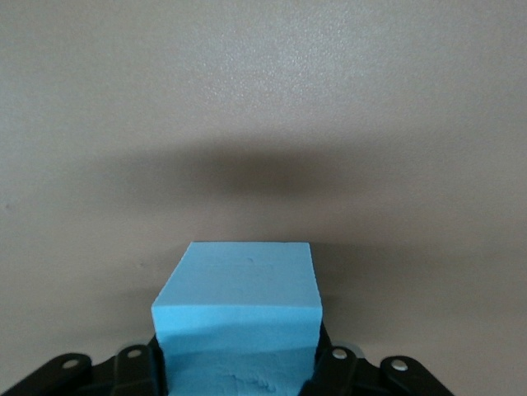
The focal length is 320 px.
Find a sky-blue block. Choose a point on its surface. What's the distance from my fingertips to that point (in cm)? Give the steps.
Where the fingertips would meet: at (246, 322), depth: about 16.4 cm
Sky-blue block: at (236, 311), depth: about 11.4 cm
Forward = object depth - fingertip depth = 11.4 - 16.4 = -5.0 cm
Right of the fingertips: about 0.0 cm
Down from the fingertips: about -2.3 cm
Distance = sqrt(forward^2 + right^2 + down^2) = sqrt((-5.0)^2 + 0.0^2 + (-2.3)^2) = 5.5 cm
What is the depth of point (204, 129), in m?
0.144
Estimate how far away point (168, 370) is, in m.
0.124
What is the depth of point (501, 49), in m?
0.130
